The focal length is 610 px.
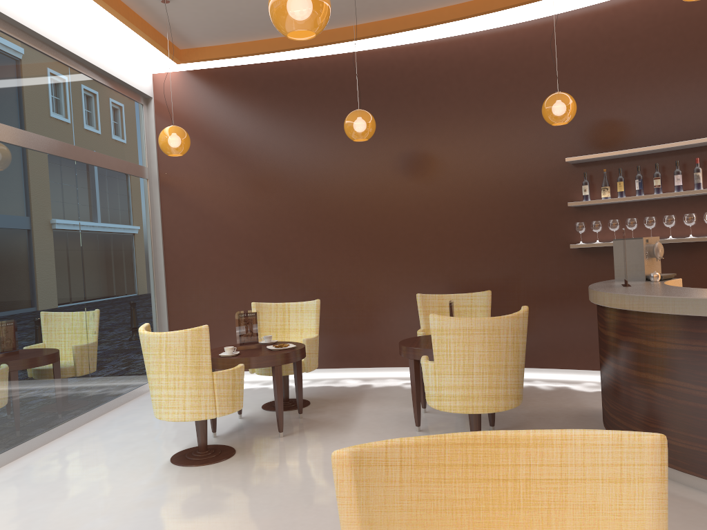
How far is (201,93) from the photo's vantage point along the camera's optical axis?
7.44 m

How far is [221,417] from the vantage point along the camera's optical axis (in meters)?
5.69

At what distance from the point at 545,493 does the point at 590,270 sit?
17.1 ft

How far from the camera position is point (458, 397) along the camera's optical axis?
404cm

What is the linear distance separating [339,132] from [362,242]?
1.32 m

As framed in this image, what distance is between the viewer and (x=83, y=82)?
20.0 feet

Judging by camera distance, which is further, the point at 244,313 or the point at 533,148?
the point at 533,148

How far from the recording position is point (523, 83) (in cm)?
653

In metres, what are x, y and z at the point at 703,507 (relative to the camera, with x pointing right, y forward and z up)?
(1.85, 3.23, -1.28)

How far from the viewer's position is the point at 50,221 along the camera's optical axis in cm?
542

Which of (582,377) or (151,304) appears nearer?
(582,377)

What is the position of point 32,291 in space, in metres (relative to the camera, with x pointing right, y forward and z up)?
(-2.68, 5.11, -0.22)

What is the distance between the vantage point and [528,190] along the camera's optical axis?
6.55 meters

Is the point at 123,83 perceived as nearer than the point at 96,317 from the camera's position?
No

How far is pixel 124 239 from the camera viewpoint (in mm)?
6746

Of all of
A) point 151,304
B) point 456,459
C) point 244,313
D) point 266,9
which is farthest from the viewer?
point 151,304

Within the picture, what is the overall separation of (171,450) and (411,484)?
3.80 m

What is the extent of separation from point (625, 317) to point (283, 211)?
4.42 m

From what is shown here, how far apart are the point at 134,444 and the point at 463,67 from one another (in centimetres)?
505

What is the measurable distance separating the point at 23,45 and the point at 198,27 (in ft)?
6.46

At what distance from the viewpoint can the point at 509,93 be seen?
21.6 feet

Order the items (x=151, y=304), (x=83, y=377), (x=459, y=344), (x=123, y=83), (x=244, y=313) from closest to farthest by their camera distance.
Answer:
(x=459, y=344) < (x=244, y=313) < (x=83, y=377) < (x=123, y=83) < (x=151, y=304)

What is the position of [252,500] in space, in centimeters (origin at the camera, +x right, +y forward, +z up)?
(-61, 369, -142)
